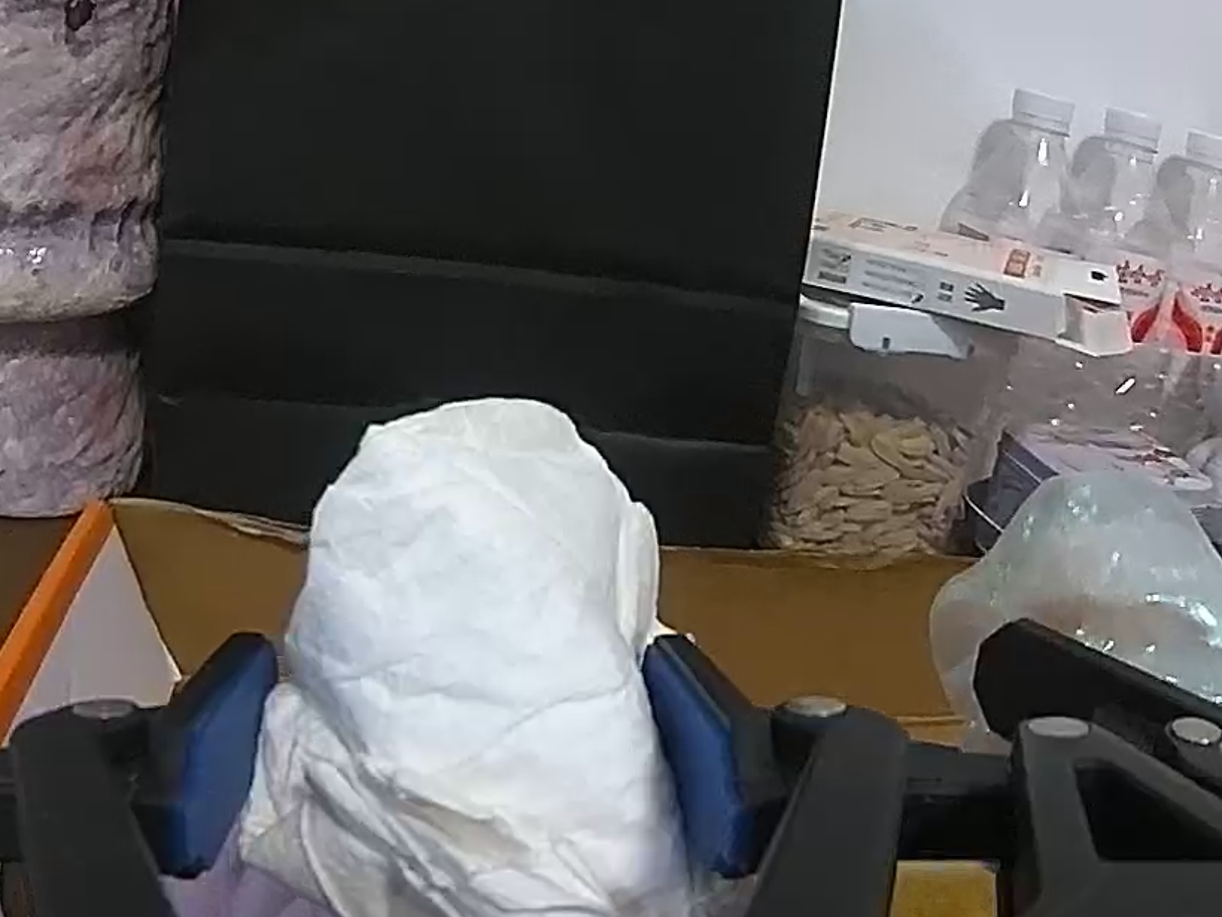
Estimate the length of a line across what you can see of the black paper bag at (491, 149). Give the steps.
True size ≈ 24.9 cm
Edge pixels: (166, 112), (814, 186)
Apparent size = √((814 - 166)² + (186 - 112)²) = 652 px
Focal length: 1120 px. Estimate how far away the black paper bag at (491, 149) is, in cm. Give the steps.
Distance from the camera = focal length · true size / apparent size = 1120 · 24.9 / 652 = 42.8 cm
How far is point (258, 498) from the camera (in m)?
0.452
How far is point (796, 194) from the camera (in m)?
0.411
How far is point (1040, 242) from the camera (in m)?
0.516
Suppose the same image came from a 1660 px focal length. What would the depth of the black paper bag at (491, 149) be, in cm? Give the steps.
Distance from the camera = focal length · true size / apparent size = 1660 · 24.9 / 652 = 63.4 cm
